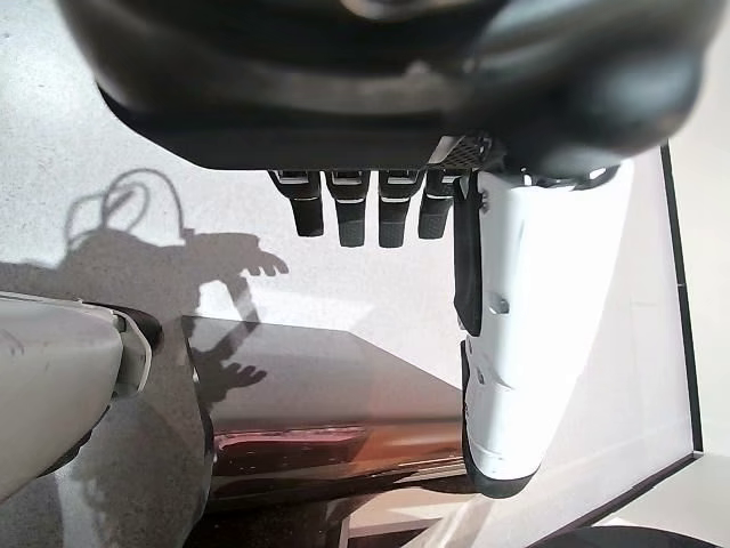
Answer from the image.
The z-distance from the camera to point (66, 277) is 0.46 meters.
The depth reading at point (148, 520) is 0.47 meters.
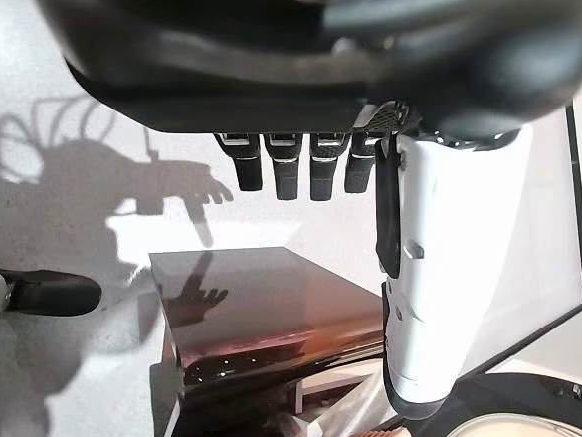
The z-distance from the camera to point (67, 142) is 0.53 meters.
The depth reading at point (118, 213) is 0.55 meters.
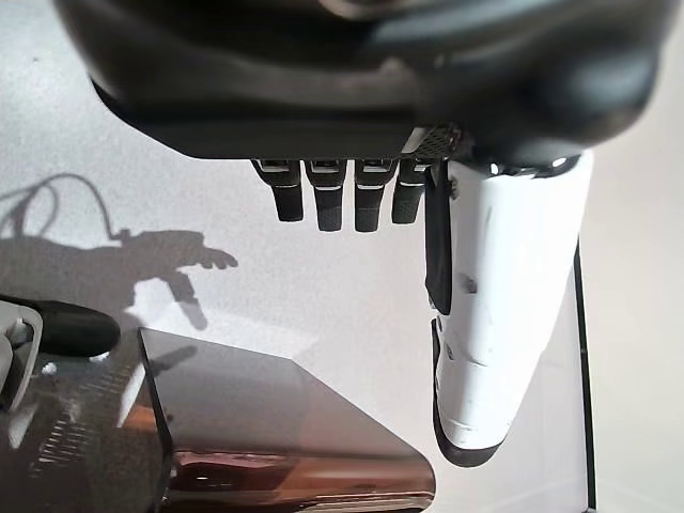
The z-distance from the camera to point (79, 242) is 0.49 meters.
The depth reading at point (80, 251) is 0.49 meters.
